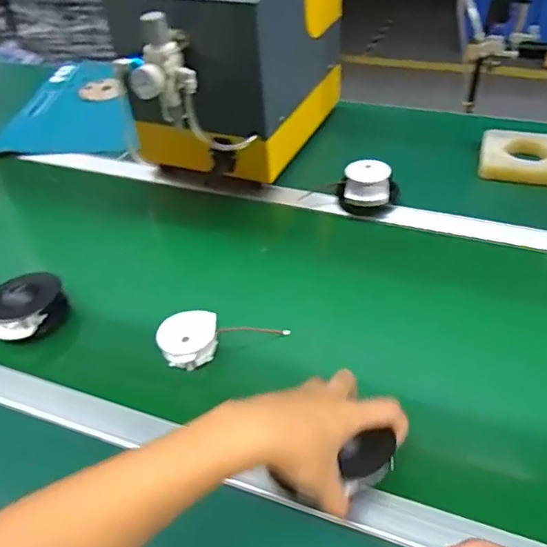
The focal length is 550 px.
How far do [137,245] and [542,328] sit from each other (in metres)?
0.753

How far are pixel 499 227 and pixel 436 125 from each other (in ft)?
0.880

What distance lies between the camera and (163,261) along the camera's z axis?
1.060 meters

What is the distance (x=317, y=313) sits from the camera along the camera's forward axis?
3.274 feet

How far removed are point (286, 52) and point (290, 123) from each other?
0.366ft

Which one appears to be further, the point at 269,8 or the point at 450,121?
the point at 450,121

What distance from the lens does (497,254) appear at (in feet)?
2.955

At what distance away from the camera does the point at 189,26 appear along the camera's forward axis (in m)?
0.749

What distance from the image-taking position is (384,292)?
96.8 cm

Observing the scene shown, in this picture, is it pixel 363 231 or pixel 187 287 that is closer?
pixel 363 231

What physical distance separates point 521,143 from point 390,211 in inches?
10.41

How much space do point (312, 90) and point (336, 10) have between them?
0.153 meters

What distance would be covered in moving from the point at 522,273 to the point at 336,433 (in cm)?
60.8

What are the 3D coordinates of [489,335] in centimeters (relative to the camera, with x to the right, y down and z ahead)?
(37.3, 10.7, 92.7)

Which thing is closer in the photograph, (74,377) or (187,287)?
(187,287)

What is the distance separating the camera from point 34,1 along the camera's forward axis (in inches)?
97.90

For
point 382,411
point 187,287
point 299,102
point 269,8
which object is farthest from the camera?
point 187,287

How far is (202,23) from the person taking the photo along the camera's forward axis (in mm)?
733

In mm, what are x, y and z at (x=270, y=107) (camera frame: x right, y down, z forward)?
(-4, -242, 799)

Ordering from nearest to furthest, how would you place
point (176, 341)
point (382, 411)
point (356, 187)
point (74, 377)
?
1. point (382, 411)
2. point (176, 341)
3. point (356, 187)
4. point (74, 377)

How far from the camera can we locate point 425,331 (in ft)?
3.147

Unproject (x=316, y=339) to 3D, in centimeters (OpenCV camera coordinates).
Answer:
(8.1, 12.2, 100.5)

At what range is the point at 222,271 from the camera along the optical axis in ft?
3.321
